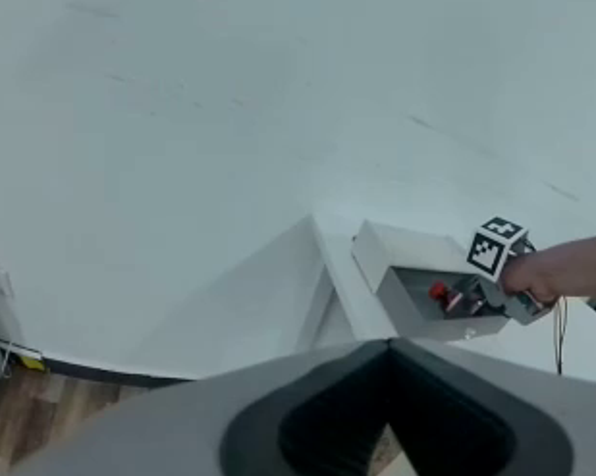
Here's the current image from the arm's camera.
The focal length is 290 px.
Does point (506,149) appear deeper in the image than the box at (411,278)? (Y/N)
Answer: Y
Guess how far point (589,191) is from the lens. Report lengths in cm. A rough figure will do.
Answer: It's 83 cm away.
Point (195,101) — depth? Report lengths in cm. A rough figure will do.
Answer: Depth: 54 cm.
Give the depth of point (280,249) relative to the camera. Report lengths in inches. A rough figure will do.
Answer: It's roughly 29 in from the lens.
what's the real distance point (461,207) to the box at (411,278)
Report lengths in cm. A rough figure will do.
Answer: Roughly 40 cm.
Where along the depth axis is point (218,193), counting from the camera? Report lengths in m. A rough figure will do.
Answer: That's 0.64 m.
